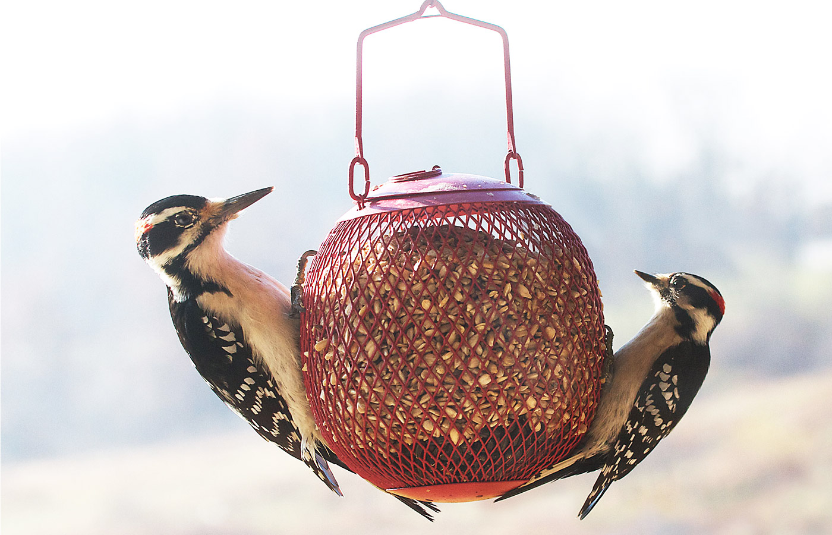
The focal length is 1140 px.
1. What is the longest dimension of the feeder lid at pixel (437,192)?
Approx. 0.093 m.
2. How wide is the hairy woodpecker at pixel (235,324) from the gripper's point of view?
Approx. 0.059 m.
3. Distance, the hairy woodpecker at pixel (235,324) to the orange base of feeder at pixel (457,491)?
Approx. 0.140 m.
